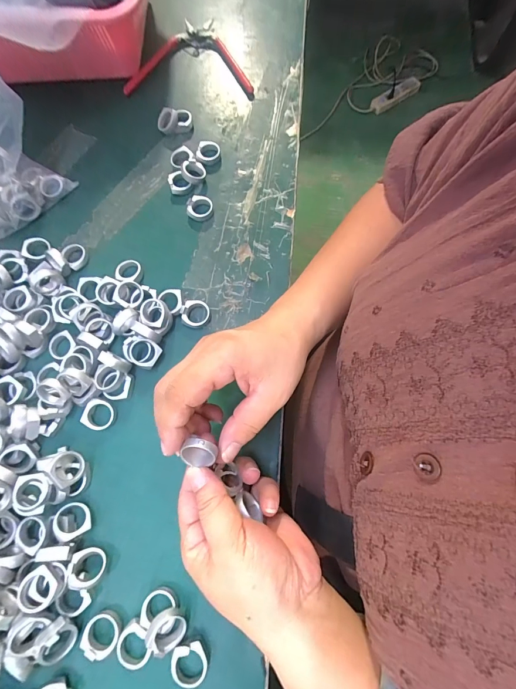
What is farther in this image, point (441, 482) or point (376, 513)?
point (376, 513)

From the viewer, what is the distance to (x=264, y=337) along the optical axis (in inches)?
8.54

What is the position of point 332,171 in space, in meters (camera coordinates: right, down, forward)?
(0.284, -0.656, 1.238)

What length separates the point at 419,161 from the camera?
0.270 m

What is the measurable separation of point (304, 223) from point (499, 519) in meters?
1.138

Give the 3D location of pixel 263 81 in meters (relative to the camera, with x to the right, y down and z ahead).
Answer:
(0.007, -0.310, 0.386)

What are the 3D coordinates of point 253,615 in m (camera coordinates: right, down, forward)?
(-0.003, 0.146, 0.176)

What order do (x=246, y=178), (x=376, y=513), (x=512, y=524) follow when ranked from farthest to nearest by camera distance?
(x=246, y=178) > (x=376, y=513) > (x=512, y=524)

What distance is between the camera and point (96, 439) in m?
0.282

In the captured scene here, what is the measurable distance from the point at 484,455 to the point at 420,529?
4.6 centimetres

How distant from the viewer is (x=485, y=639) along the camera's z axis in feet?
0.404

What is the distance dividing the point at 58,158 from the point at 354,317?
1.245ft

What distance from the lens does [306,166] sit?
47.96 inches

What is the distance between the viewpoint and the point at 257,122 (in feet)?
1.229

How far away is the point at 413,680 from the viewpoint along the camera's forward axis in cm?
14.8

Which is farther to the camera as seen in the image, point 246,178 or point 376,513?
point 246,178

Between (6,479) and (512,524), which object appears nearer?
(512,524)

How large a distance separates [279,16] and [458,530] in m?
0.580

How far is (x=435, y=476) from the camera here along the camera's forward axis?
15.9cm

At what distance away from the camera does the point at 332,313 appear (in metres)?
0.251

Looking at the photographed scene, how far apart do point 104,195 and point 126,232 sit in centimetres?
5.7

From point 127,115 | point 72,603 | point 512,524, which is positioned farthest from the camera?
point 127,115

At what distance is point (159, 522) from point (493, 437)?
0.808ft
